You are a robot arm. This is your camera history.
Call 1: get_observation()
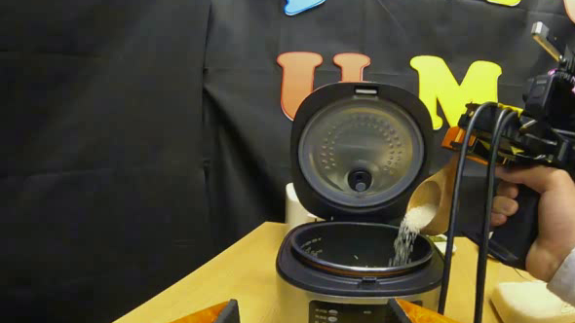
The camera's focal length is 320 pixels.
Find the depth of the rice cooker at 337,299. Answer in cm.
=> 30.1 cm
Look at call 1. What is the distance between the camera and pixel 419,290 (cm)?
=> 28.7 cm
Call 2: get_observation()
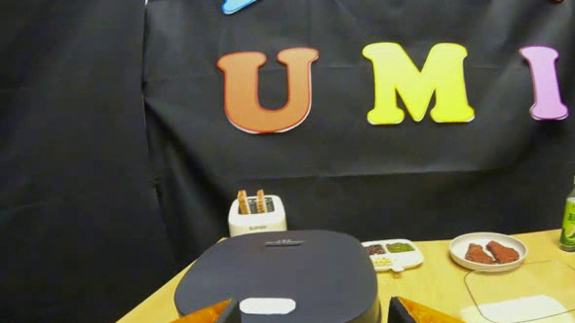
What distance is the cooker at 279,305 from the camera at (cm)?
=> 24.9 cm
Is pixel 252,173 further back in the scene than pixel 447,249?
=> Yes
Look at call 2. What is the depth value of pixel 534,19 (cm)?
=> 73.9 cm
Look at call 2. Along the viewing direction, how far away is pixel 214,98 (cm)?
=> 98.0 cm
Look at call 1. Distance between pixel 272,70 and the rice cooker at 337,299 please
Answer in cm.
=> 93.5 cm
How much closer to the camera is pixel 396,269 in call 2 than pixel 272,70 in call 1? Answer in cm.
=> 44.4 cm
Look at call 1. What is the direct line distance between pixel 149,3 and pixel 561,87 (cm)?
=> 109.9 cm
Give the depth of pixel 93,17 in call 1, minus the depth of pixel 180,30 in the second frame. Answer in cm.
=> -28.7 cm
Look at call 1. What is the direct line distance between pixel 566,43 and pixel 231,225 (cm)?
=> 156.8 cm
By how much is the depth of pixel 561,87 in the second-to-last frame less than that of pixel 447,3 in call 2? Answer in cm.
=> 63.3 cm
